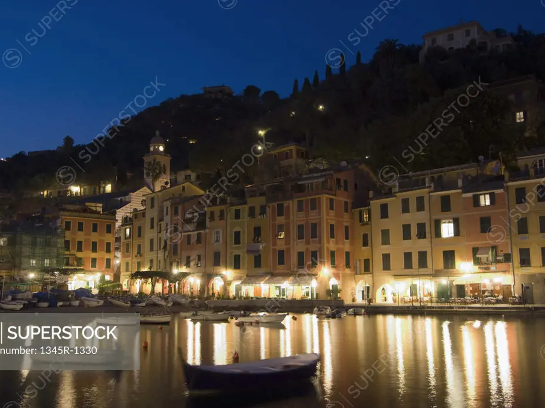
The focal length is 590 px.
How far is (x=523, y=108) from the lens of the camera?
76517 mm

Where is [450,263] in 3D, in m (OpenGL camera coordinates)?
(15.63, -5.25, -51.98)

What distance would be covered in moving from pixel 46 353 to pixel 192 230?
41798mm

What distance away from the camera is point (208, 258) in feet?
219

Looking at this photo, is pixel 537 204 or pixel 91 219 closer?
pixel 537 204

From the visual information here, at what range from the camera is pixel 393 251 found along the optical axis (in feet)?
185

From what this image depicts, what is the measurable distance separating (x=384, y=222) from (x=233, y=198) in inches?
700

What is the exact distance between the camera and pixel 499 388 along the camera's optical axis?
18.5 m

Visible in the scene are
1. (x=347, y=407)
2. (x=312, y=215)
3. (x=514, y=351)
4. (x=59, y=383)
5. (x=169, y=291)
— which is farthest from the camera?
(x=169, y=291)

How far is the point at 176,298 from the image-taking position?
201ft

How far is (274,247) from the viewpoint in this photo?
60938 millimetres

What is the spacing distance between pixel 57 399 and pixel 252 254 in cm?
4448

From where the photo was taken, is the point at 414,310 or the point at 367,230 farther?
the point at 367,230

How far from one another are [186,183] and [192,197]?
19.8 ft

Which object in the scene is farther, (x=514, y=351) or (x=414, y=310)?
(x=414, y=310)

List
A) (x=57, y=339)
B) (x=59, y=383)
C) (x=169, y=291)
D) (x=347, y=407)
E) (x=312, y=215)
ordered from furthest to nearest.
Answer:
(x=169, y=291) → (x=312, y=215) → (x=57, y=339) → (x=59, y=383) → (x=347, y=407)

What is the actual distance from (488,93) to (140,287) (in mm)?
49112

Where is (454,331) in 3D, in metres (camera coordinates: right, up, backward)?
(10.72, -7.52, -34.82)

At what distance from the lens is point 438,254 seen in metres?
52.9

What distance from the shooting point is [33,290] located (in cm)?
7186

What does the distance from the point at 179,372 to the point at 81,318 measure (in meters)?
26.0

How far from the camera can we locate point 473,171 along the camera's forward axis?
2169 inches

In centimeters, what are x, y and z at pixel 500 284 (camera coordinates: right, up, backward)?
(1895, -673, -4923)
